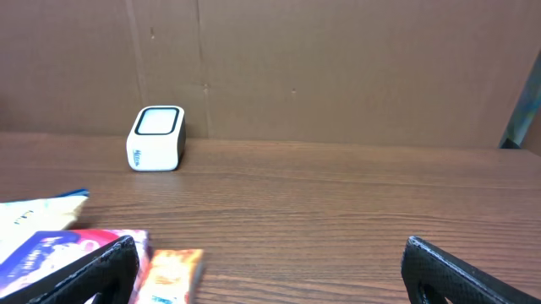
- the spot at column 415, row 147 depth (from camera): 62.4 cm
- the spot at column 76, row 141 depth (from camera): 62.2 cm
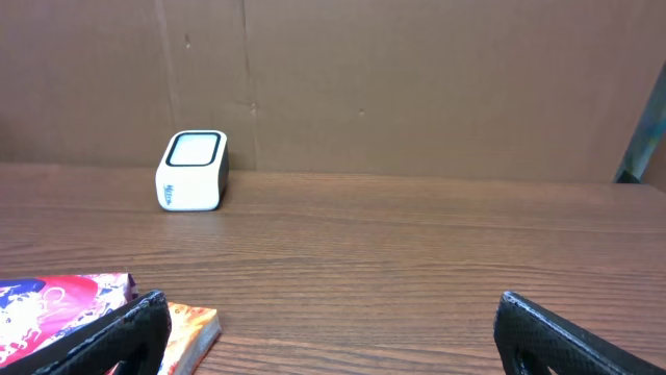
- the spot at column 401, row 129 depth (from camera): 60.2 cm
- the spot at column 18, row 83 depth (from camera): 60.8 cm
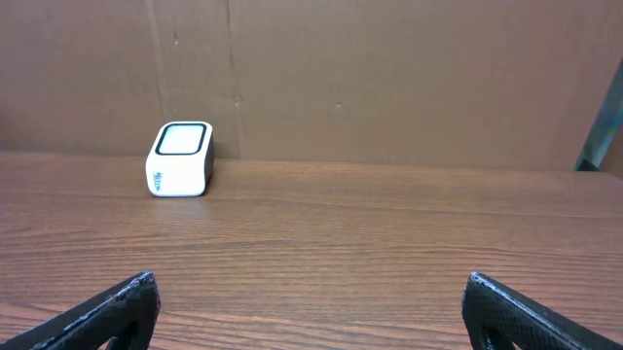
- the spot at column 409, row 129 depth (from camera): 60.6 cm
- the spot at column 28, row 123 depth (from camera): 64.7 cm
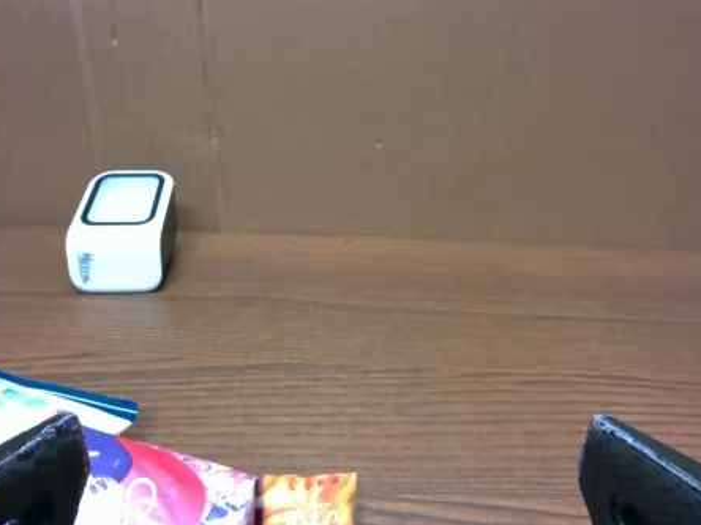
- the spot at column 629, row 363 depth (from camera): 43.0 cm
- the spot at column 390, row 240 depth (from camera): 63.4 cm
